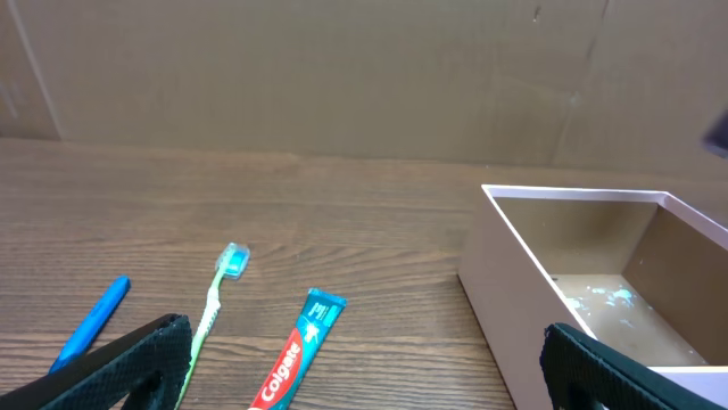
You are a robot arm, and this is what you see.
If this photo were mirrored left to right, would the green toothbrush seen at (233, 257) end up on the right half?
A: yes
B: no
A

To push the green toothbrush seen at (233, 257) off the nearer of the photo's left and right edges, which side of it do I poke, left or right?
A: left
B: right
B

